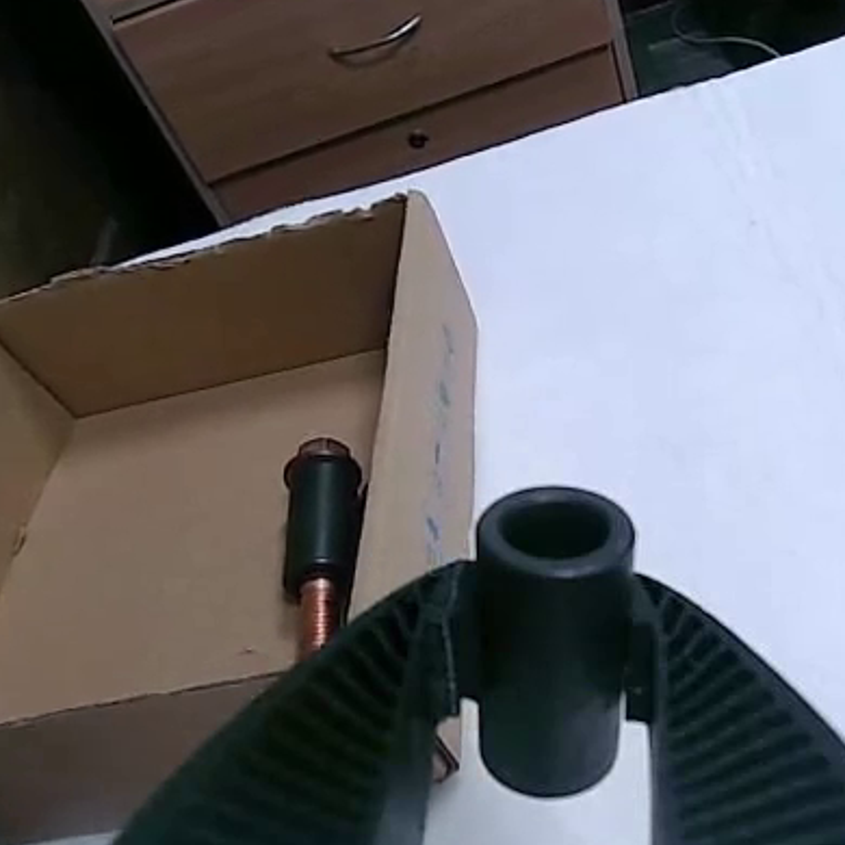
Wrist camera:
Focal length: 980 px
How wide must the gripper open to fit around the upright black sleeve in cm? About 2.1 centimeters
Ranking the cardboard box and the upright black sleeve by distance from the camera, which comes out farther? The cardboard box
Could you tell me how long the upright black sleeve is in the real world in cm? About 4.3 centimeters
